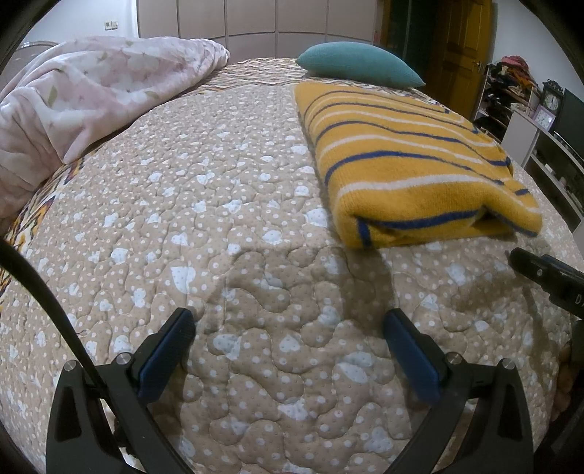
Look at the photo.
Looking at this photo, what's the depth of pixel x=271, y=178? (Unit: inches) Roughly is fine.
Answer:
about 7 inches
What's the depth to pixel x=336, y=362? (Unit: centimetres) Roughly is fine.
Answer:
about 9 centimetres
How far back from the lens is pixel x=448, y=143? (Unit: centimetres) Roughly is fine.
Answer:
about 13 centimetres
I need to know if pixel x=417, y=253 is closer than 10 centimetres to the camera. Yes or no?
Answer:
no
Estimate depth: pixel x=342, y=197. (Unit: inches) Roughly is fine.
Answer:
about 4 inches
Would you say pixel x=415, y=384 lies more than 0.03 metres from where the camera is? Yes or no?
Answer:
yes
